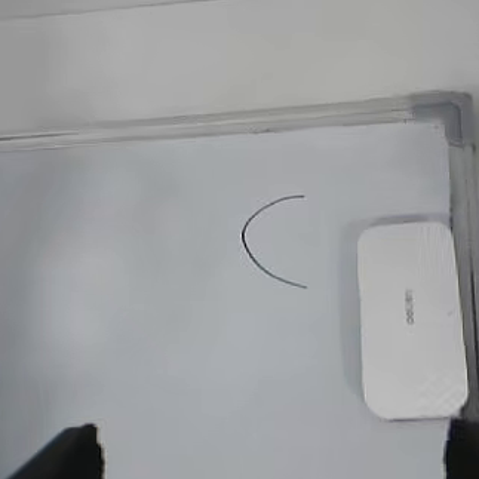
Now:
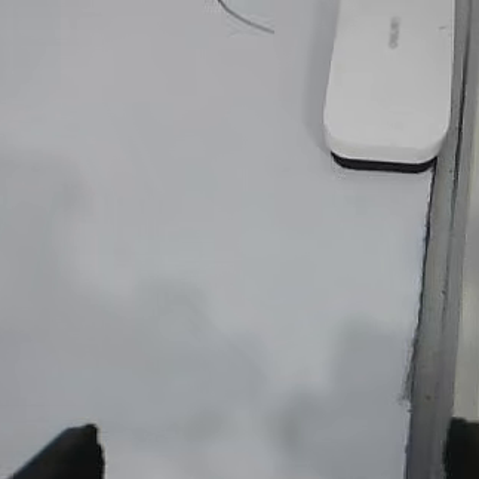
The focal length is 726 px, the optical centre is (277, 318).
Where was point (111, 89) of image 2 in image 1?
[191, 370]
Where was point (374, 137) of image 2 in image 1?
[406, 400]
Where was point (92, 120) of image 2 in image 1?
[182, 402]
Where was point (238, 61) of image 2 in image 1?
[284, 326]
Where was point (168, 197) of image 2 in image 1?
[254, 464]
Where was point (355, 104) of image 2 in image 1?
[386, 371]
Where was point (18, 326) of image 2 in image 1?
out of view
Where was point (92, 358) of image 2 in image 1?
out of view
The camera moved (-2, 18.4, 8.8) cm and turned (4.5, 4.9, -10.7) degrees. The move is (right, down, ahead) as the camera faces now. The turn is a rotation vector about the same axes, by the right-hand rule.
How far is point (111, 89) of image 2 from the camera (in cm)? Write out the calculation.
In image 1: (191, 370)
Lens distortion: small
Without the rotation = (191, 370) rotated by (-4.5, -4.9, 10.7) degrees = (113, 405)
Shift in y = 405 - 89 = 316 px
Pixels from centre = 405 - 318 = 87 px
Depth = (focal length * move down - pixels from centre * move ahead) / shift = (726 * 18.4 - 87 * 8.8) / 316 = (13358.4 - 765.6) / 316 = 12592.8 / 316 = 39.9 cm
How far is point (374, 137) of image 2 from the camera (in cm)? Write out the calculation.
In image 1: (406, 400)
Lens distortion: small
Without the rotation = (406, 400) rotated by (-4.5, -4.9, 10.7) degrees = (322, 474)
Shift in y = 474 - 137 = 337 px
Pixels from centre = 474 - 318 = 156 px
Depth = (focal length * move down - pixels from centre * move ahead) / shift = (726 * 18.4 - 156 * 8.8) / 337 = (13358.4 - 1372.8) / 337 = 11985.6 / 337 = 35.6 cm
